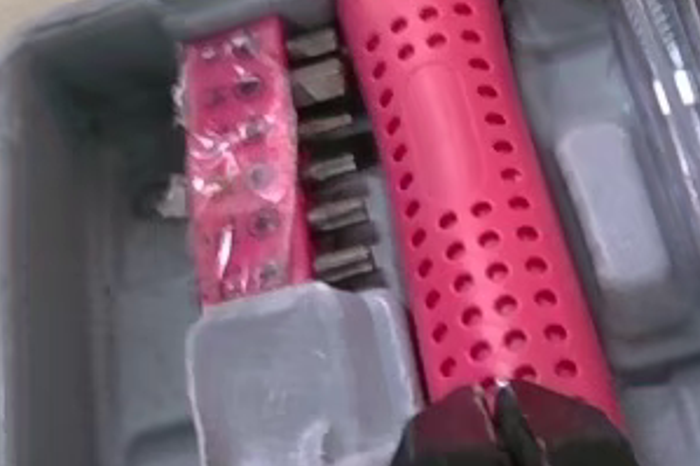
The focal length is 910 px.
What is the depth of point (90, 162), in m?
0.138
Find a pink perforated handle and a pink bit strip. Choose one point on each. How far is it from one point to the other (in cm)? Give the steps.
Pink perforated handle: at (469, 209), depth ≈ 11.2 cm
Pink bit strip: at (249, 200), depth ≈ 11.9 cm
Difference in the image plane ≈ 2.8 cm
Depth difference = 11.9 - 11.2 = 0.7 cm
Total distance = √(difference in the image plane² + depth difference²) = √(2.8² + 0.7²) = 2.9 cm
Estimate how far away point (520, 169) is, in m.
0.115
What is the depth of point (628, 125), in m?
0.117
